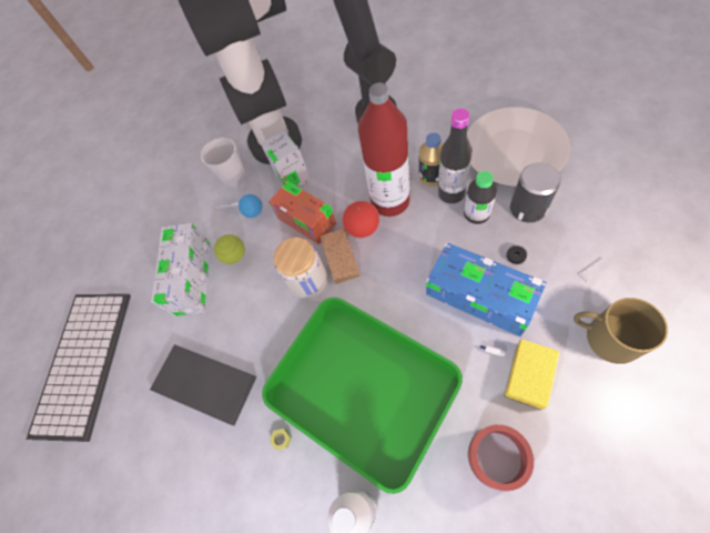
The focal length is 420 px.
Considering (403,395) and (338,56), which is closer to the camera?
(403,395)

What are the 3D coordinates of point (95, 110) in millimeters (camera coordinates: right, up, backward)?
(-751, 452, -1228)

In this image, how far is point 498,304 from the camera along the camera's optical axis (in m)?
0.747

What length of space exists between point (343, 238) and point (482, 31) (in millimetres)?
729

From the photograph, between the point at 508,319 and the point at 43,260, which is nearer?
the point at 508,319

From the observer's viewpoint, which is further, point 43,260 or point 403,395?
point 43,260

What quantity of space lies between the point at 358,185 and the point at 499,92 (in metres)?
0.430

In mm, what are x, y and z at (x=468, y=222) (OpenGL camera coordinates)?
(243, 94, -904)

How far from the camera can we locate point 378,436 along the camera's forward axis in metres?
0.743

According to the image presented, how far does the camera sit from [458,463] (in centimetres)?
71.1

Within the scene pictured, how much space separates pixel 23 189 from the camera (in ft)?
3.706

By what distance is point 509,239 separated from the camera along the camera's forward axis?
2.868 ft

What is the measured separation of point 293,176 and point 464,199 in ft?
1.262

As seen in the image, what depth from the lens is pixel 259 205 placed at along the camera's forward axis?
0.954 metres

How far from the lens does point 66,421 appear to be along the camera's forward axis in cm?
81.9

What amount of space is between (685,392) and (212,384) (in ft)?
2.726

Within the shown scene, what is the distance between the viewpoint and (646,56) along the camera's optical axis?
3.392 ft
